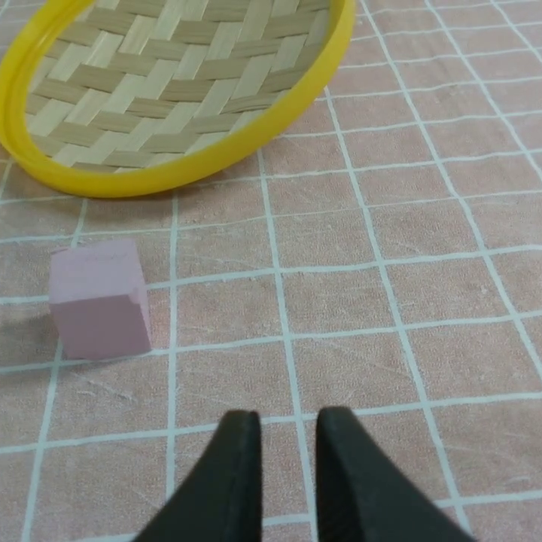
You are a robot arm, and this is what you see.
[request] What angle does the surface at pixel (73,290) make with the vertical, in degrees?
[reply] approximately 89 deg
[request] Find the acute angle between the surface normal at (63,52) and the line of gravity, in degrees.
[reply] approximately 14 deg
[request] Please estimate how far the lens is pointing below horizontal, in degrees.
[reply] approximately 42 deg
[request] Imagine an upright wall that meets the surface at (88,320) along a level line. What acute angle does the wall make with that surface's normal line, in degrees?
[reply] approximately 89 deg
